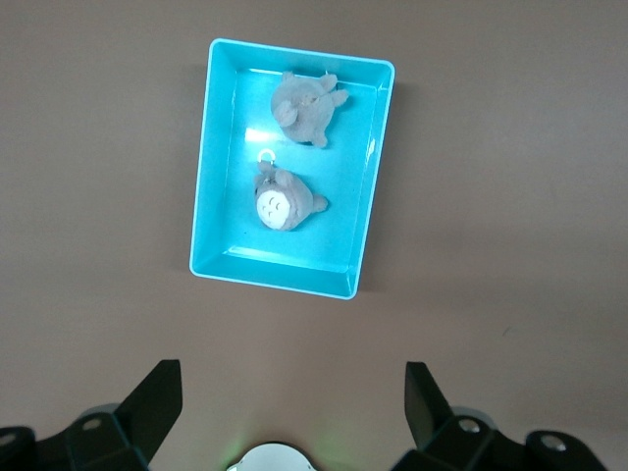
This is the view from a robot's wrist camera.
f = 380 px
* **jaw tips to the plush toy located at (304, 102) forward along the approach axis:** 372 millimeters.
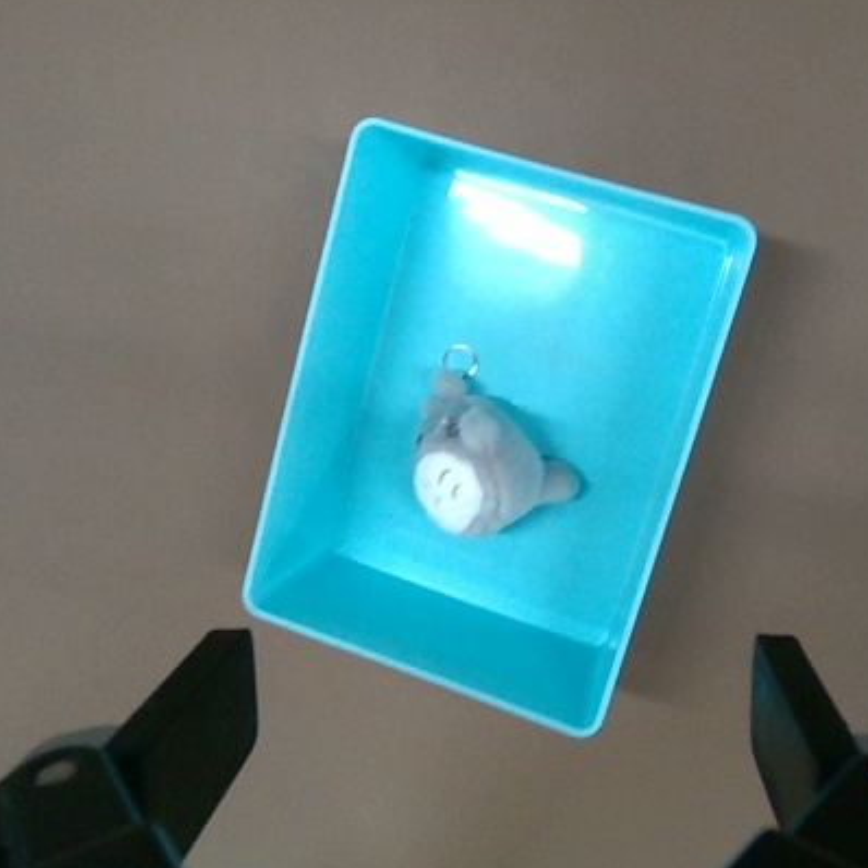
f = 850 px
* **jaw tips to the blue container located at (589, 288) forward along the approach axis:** 424 millimeters.
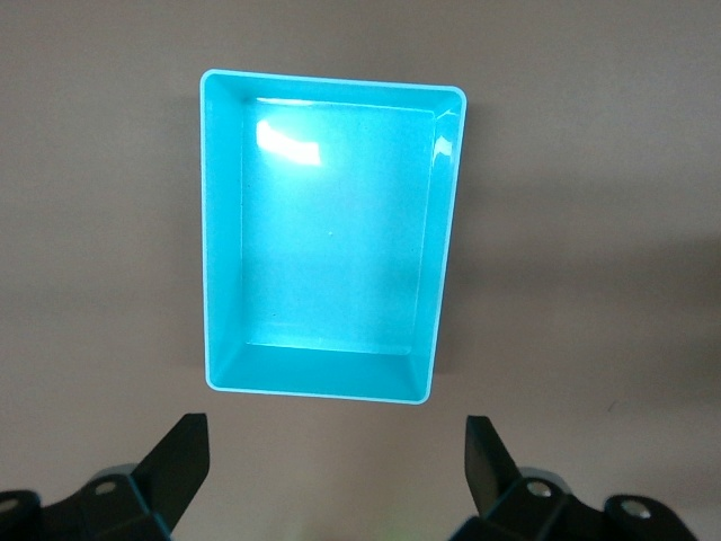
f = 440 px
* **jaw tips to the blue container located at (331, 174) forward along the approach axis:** 359 millimeters.
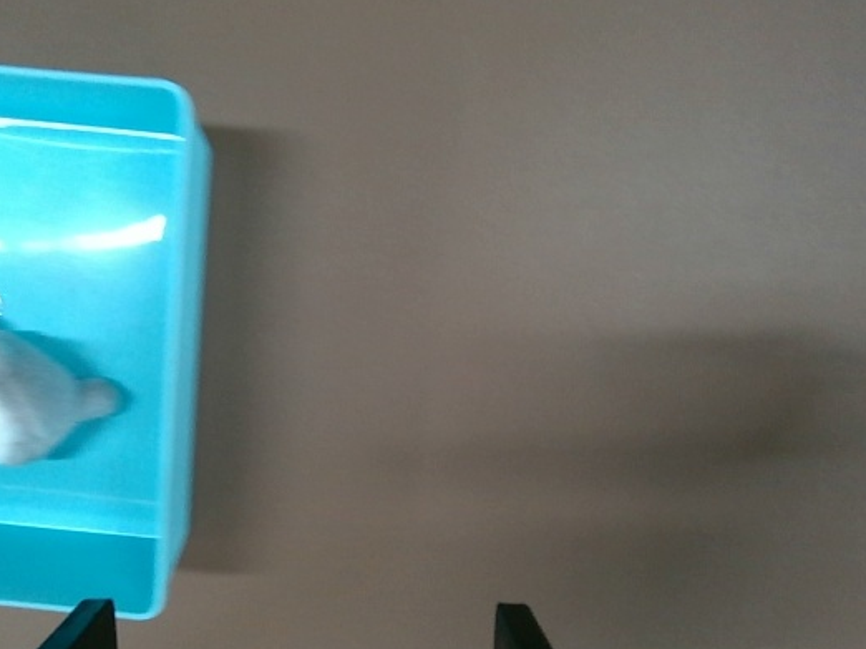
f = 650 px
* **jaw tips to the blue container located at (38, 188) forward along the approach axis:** 307 millimeters.
